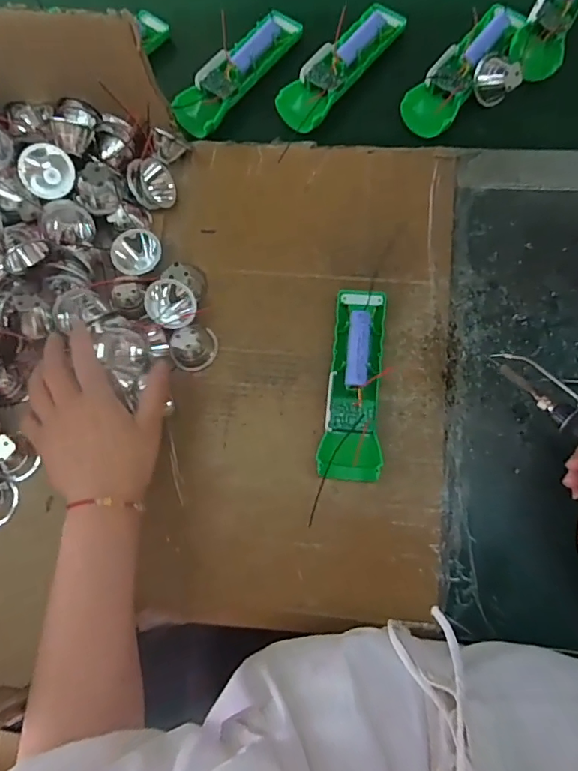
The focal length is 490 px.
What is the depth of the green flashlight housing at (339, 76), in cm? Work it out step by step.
Endpoints: (389, 9), (285, 124)
Real span ≈ 15.9 cm
Span in pixels = sqrt((389 - 285)^2 + (124 - 9)^2) = 155 px
Depth = focal length * real span / span in pixels = 490 * 15.9 / 155 = 50.3 cm
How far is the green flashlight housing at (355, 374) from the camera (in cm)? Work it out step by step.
Endpoints: (360, 291), (347, 481)
Real span ≈ 16.3 cm
Span in pixels = sqrt((360 - 347)^2 + (481 - 291)^2) = 190 px
Depth = focal length * real span / span in pixels = 490 * 16.3 / 190 = 42.0 cm
